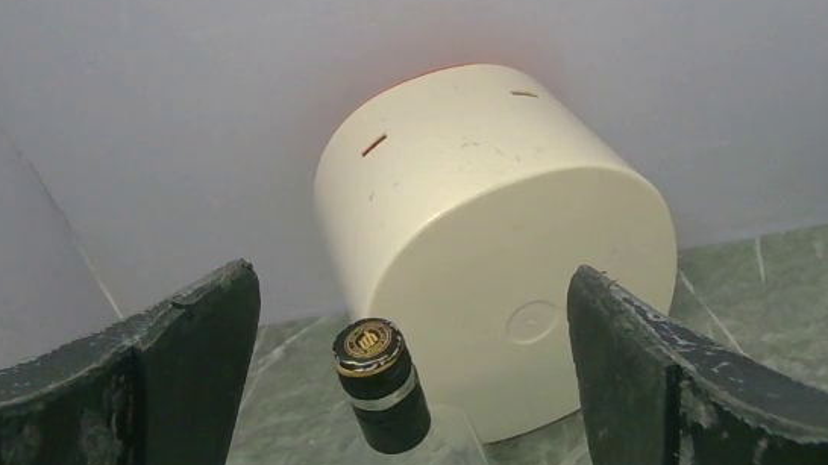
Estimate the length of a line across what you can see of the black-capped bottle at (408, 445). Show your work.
Physical size ≈ 6.0 cm
Endpoints: (343, 462), (472, 430)
Size in the image = √((472 − 343)² + (462 − 430)²) = 133 px
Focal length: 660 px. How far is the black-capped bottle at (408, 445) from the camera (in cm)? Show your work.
Depth = focal length × physical size / size in the image = 660 × 6.0 / 133 = 29.8 cm
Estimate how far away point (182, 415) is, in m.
0.103
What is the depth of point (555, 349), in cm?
46.1
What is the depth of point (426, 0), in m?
0.524
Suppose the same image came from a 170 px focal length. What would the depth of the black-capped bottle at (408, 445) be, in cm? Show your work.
Depth = focal length × physical size / size in the image = 170 × 6.0 / 133 = 7.7 cm
